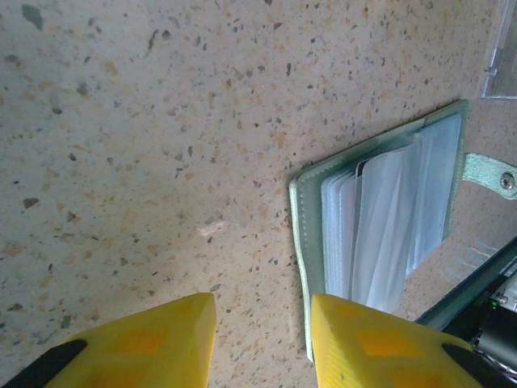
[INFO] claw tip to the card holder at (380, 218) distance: 83mm
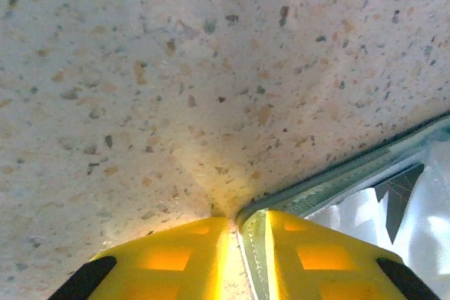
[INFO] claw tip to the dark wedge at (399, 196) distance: 61mm
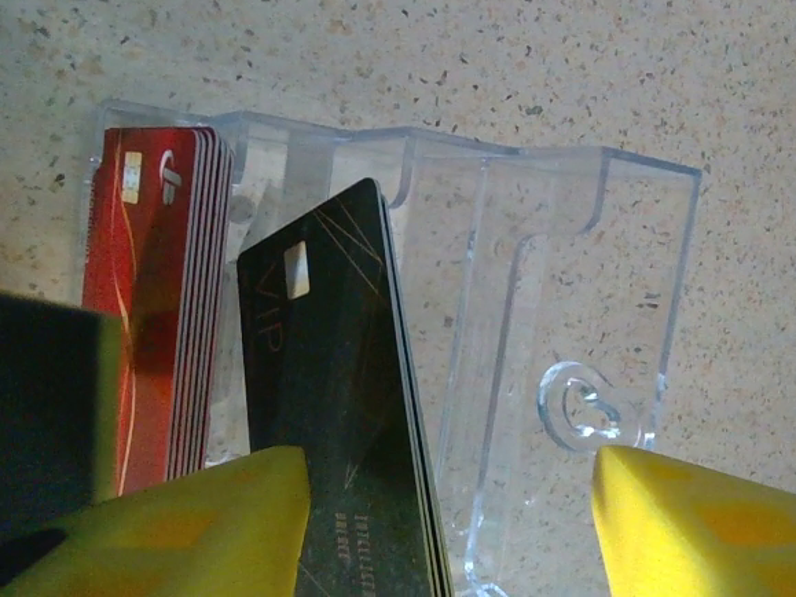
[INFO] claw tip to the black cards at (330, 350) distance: 32mm
